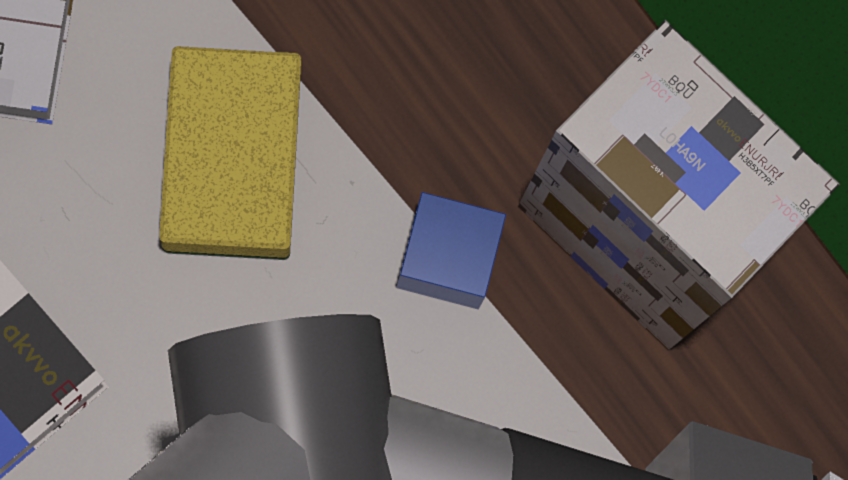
Measured from the camera, the box @ <672, 187> is 100.6 centimetres away.
Measured from the camera, the block @ <451, 251> is 112.9 centimetres away.
Measured from the camera, the spot at pixel <553, 77> is 118.5 centimetres away.
Measured from the camera, the sponge @ <230, 153> is 113.5 centimetres away.
Measured from the camera, the spot at pixel <759, 223> is 100.5 centimetres away.
Measured from the camera, the spot at pixel <742, 203> is 100.6 centimetres away.
The spot at pixel <292, 175> is at a depth of 113.7 centimetres.
